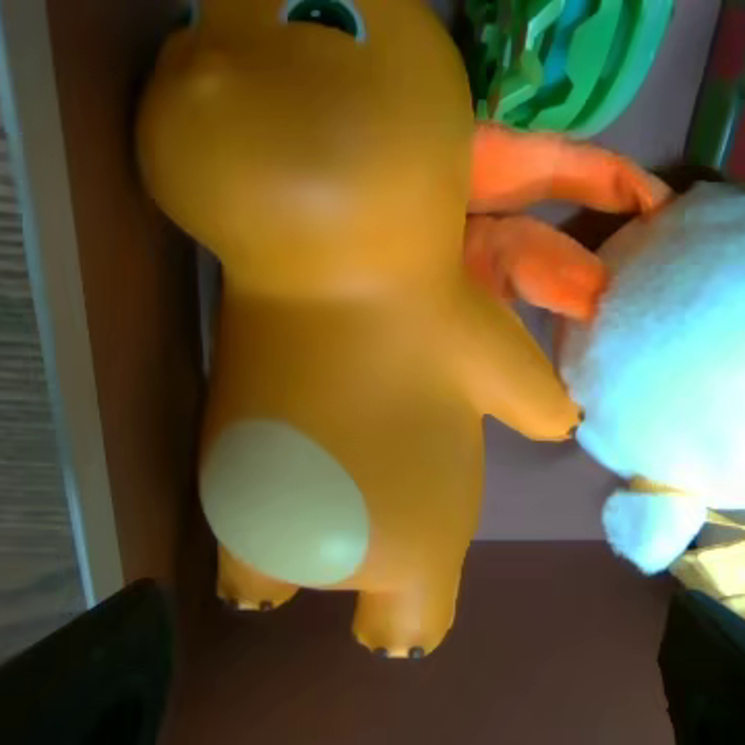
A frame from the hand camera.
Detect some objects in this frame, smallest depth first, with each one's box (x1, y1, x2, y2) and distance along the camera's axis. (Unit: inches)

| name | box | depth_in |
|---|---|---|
| orange dinosaur toy | [137, 0, 577, 656] | 4.2 |
| green plastic toy | [466, 0, 673, 137] | 5.2 |

